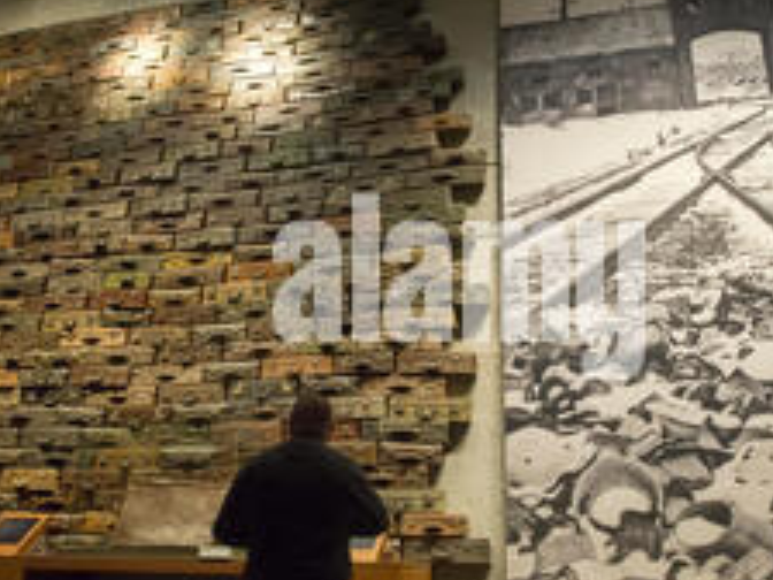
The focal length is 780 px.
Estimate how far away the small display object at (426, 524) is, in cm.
366.4
